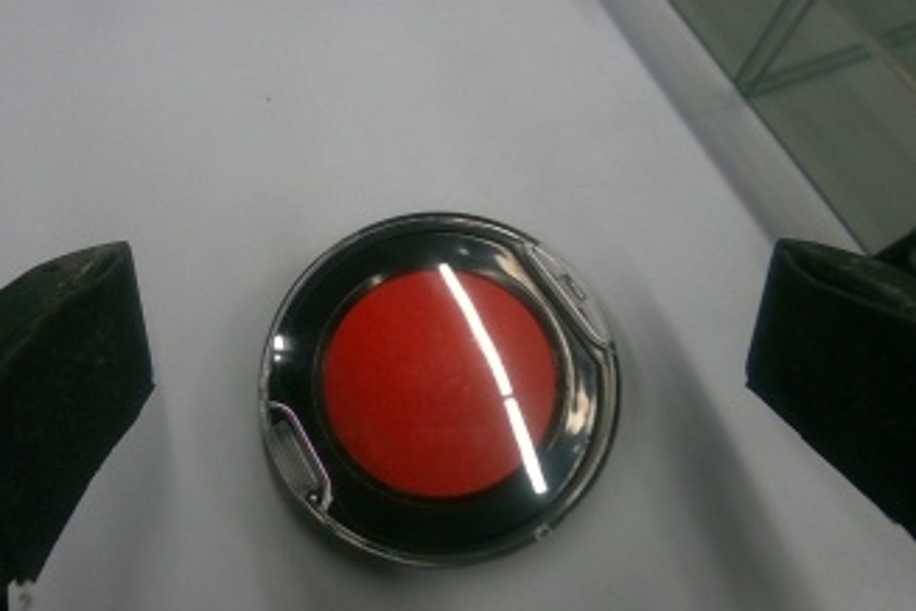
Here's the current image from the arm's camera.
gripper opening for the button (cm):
6.3
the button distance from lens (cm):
10.6
